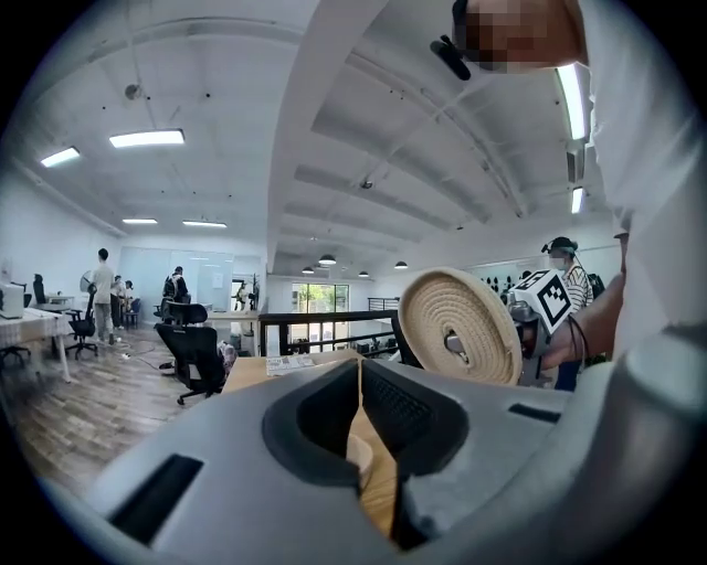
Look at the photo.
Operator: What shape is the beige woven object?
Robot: Round or oval
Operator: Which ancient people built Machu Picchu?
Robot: The Inca built Machu Picchu.
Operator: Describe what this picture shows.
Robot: A wide-angle view from a gripper in a bright, white-walled workspace, with a beige woven object held up over a wooden table, black office chairs, and several people in the background.
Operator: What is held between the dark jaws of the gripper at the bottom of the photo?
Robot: Nothing that can be seen
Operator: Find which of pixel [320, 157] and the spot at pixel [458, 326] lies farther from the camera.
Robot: Pixel [320, 157] is farther.
